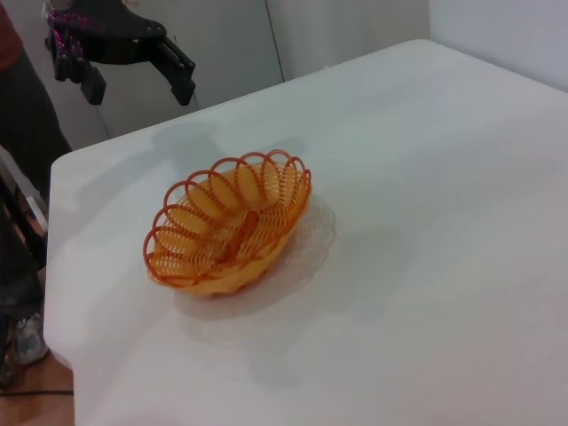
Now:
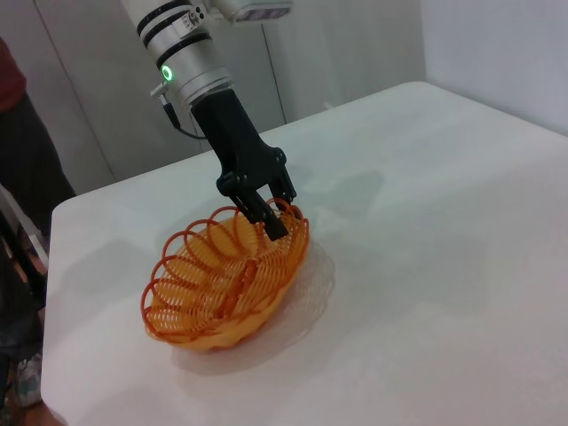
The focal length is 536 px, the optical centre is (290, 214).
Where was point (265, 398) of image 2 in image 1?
[266, 342]
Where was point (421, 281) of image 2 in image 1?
[420, 233]
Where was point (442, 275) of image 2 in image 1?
[442, 227]
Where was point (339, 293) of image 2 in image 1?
[339, 244]
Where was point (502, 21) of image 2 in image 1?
out of view
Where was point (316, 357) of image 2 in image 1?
[316, 303]
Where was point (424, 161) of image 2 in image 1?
[426, 118]
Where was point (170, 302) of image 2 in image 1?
[172, 249]
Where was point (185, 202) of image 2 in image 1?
[185, 157]
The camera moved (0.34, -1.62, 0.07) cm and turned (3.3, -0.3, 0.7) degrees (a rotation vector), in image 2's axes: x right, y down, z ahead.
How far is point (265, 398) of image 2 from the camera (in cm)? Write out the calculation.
Same point in image 1: (266, 342)
Lens distortion: small
With the camera's turn undone = (266, 342) rotated by (-3.3, 0.3, -0.7) degrees = (270, 375)
Disparity in y = 375 - 398 = -23 px
Pixels from centre = 375 - 214 = 161 px
Depth = (focal length * move down - pixels from centre * move ahead) / disparity = (536 * (-1.62) - 161 * 0.07) / (-23) = (-868.32 - 11.27) / (-23) = -879.59 / (-23) = 38.2 cm
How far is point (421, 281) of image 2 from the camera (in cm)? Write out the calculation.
Same point in image 1: (420, 233)
Lens distortion: small
With the camera's turn undone = (420, 233) rotated by (-3.3, 0.3, -0.7) degrees = (424, 262)
Disparity in y = 262 - 281 = -19 px
Pixels from centre = 262 - 214 = 48 px
Depth = (focal length * move down - pixels from centre * move ahead) / disparity = (536 * (-1.62) - 48 * 0.07) / (-19) = (-868.32 - 3.36) / (-19) = -871.68 / (-19) = 45.9 cm
